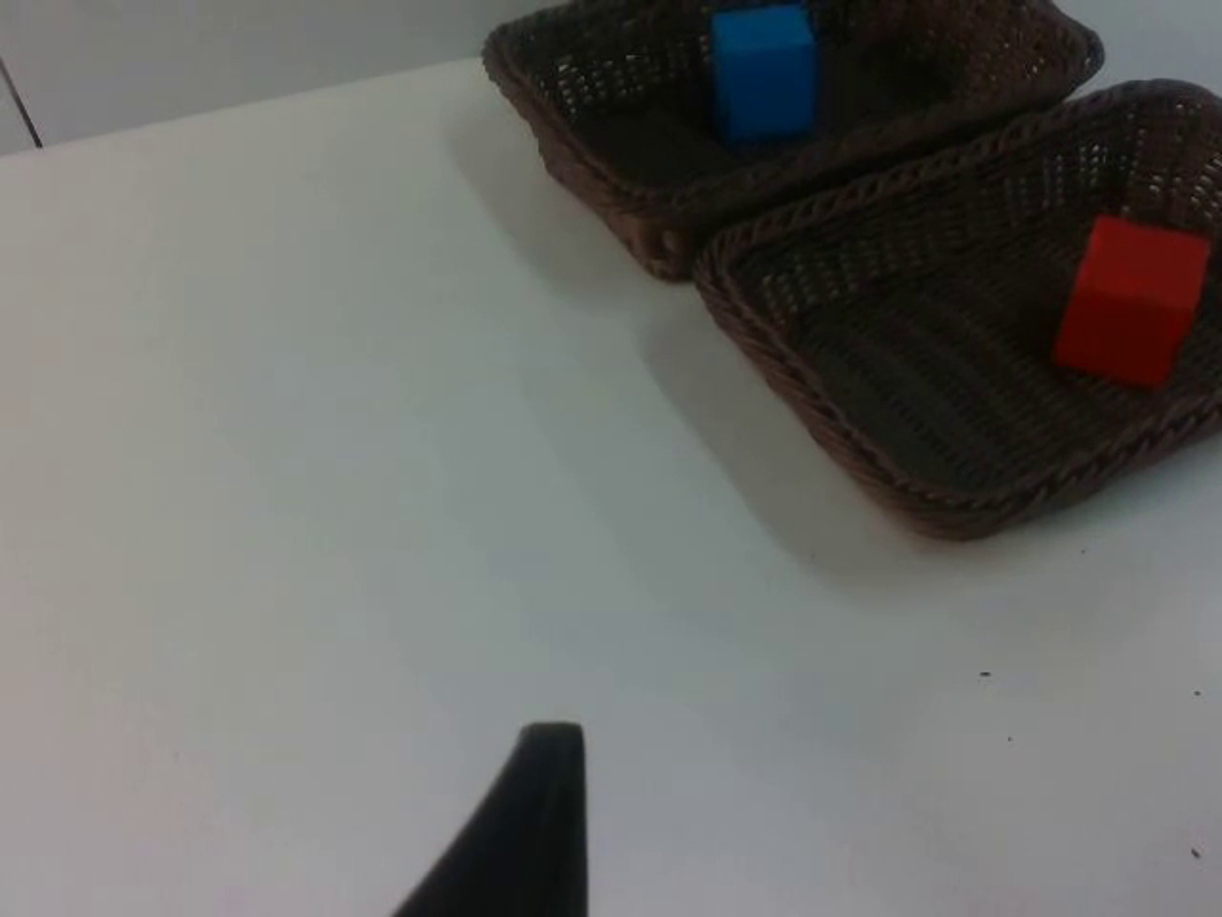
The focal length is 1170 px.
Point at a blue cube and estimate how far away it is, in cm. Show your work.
Position in the image: (764, 71)
Opposite edges: (715, 78), (816, 70)
Span in pixels = √((816 - 715)² + (78 - 70)²) = 101 px
Actual span ≈ 5.3 cm
Distance = focal length · actual span / span in pixels = 1170 · 5.3 / 101 = 61.4 cm
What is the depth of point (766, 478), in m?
0.519
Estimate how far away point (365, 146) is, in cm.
69.1
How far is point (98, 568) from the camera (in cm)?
49.6
